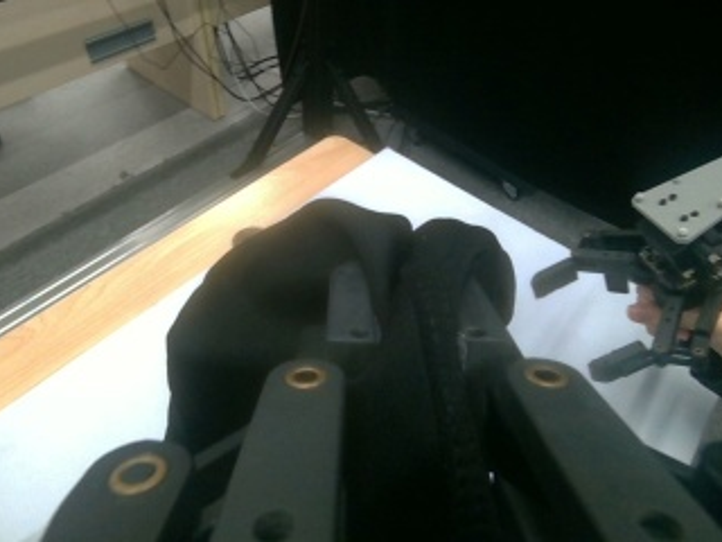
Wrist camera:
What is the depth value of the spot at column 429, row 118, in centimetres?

about 164.8 centimetres

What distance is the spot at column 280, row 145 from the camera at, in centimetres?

about 176.2 centimetres

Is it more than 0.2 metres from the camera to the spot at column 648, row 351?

yes

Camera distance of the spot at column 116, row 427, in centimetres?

about 43.7 centimetres

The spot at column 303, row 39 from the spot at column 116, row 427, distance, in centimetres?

about 132.0 centimetres

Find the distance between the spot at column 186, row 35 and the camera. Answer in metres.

about 1.534 metres

